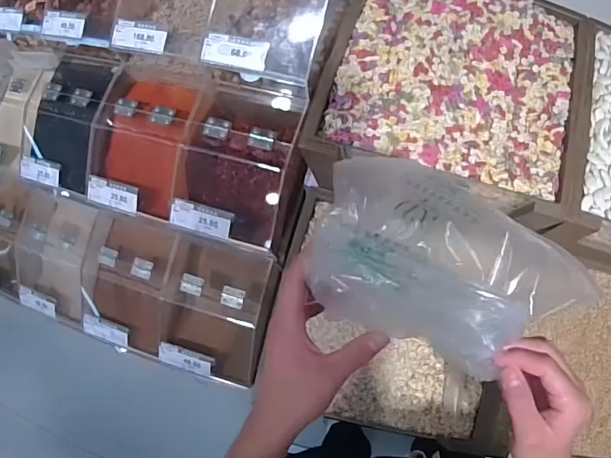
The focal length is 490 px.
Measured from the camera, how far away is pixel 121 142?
792 millimetres

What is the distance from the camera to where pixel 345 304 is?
1.233 feet

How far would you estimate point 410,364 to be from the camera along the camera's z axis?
673mm

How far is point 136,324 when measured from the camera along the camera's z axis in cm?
83.7

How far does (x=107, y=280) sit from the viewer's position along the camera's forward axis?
83.8 centimetres

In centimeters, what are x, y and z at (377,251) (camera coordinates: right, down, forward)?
(5.2, 1.6, 34.8)

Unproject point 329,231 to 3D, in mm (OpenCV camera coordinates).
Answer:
(18, 2, 367)

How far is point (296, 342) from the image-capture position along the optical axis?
0.382m

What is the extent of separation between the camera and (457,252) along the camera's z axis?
1.176ft

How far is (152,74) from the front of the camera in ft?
2.511

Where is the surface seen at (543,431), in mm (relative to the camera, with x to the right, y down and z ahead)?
(178, 162, 324)

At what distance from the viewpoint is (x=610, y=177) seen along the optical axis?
0.536 meters
